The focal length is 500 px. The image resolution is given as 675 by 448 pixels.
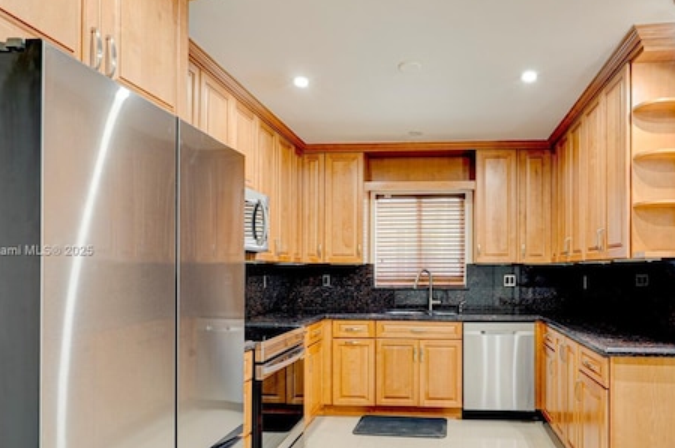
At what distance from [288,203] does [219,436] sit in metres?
2.79

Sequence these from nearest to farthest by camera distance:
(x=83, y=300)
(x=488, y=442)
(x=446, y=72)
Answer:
(x=83, y=300)
(x=446, y=72)
(x=488, y=442)

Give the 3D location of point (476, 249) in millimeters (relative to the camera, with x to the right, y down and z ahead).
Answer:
(1285, 237, 4527)

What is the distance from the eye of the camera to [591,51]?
2.56 metres

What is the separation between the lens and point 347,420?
4214mm

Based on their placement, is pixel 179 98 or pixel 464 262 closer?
pixel 179 98

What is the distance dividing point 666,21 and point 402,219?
2947 mm

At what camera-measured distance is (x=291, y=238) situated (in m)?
4.26

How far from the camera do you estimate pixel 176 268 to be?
141cm

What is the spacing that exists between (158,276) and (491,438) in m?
3.21

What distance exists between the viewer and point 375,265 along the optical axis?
16.2 ft

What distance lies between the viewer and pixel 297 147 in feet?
15.1

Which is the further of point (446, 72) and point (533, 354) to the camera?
point (533, 354)

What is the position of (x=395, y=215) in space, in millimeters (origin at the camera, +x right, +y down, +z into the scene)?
(578, -85, 4922)

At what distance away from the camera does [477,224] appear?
14.8ft

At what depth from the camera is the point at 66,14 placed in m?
1.43

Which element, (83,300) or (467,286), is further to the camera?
(467,286)

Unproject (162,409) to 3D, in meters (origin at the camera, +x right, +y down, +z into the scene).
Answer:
(-0.45, 0.49, 1.32)

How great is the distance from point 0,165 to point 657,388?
2.72m

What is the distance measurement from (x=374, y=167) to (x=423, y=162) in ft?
1.61

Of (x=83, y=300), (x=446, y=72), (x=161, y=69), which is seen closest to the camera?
(x=83, y=300)

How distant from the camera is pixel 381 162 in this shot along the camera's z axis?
4.99 meters

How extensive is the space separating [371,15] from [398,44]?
31 cm
